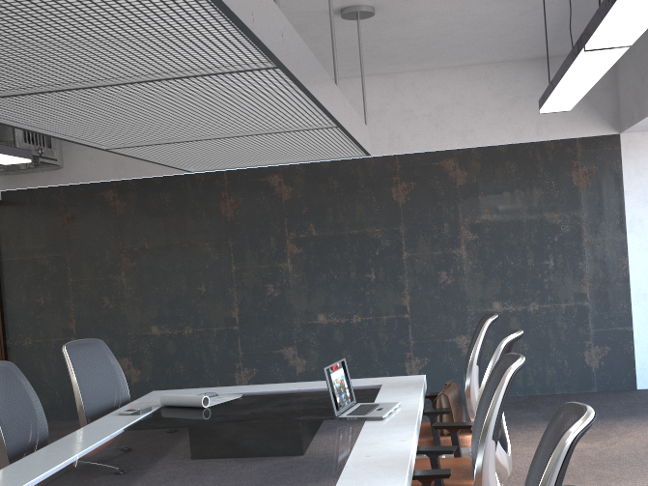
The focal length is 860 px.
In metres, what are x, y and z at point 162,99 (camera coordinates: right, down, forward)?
(-0.66, -0.59, 3.58)

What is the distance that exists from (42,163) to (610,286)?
5698 millimetres

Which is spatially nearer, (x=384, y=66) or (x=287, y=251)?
(x=384, y=66)

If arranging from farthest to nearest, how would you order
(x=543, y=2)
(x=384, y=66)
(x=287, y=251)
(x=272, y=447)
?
(x=287, y=251)
(x=384, y=66)
(x=543, y=2)
(x=272, y=447)

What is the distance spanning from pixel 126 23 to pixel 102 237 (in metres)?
7.04

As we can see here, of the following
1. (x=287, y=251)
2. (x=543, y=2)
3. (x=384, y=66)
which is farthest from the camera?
(x=287, y=251)

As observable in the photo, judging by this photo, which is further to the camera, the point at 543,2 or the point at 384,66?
the point at 384,66

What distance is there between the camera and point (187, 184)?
9063mm

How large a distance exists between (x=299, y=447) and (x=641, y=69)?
5.09 meters

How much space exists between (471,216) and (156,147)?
14.3 ft

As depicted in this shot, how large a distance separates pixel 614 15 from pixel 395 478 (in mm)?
1966

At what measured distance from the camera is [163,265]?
9.11 metres

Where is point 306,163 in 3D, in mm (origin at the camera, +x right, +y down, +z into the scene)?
(-178, -814, 8875)

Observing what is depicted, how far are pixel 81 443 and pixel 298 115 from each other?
6.57 ft

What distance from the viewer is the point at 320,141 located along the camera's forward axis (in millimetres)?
5389

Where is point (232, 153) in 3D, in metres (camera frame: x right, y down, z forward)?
(-0.60, -0.59, 5.64)

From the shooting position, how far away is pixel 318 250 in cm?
887

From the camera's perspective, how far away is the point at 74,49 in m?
2.67

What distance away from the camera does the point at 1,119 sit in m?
3.74

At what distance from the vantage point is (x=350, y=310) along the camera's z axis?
347 inches

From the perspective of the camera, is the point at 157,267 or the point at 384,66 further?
the point at 157,267

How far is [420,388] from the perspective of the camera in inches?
203

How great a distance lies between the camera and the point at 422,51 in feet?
25.6
